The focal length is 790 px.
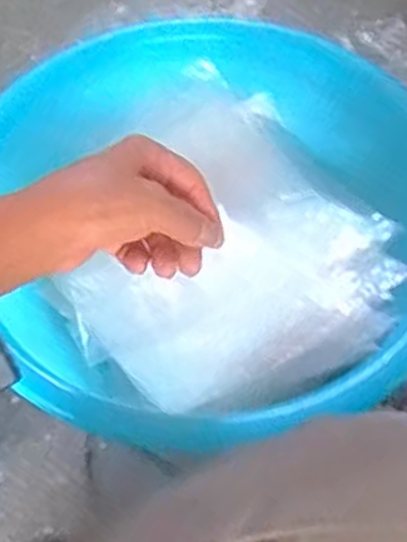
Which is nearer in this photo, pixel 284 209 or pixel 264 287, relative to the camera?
pixel 264 287

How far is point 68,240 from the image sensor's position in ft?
1.317

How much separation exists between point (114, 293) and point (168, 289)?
0.045 meters

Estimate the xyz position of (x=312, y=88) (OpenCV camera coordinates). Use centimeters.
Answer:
(8.7, -14.8, 64.9)

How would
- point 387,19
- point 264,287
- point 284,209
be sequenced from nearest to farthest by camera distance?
point 264,287, point 284,209, point 387,19

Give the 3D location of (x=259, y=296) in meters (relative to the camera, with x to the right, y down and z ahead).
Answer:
(0.040, 0.018, 0.575)

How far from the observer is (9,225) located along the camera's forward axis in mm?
386

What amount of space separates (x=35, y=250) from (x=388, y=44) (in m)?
0.909

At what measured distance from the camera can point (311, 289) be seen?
0.565 metres

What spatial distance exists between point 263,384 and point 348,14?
86.2cm

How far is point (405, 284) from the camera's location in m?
0.565

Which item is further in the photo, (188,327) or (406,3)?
(406,3)

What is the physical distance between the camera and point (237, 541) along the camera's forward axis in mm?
367

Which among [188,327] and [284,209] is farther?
[284,209]

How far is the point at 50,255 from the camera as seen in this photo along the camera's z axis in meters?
0.404

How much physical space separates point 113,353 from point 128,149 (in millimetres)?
205

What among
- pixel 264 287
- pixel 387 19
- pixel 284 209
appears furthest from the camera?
pixel 387 19

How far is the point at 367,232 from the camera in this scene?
1.980ft

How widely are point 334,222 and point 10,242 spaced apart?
0.999ft

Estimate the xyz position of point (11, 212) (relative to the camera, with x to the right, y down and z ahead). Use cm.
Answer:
(-9.5, -2.9, 38.6)

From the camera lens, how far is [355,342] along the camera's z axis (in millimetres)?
542

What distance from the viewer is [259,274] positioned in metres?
0.594

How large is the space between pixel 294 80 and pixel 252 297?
7.61 inches
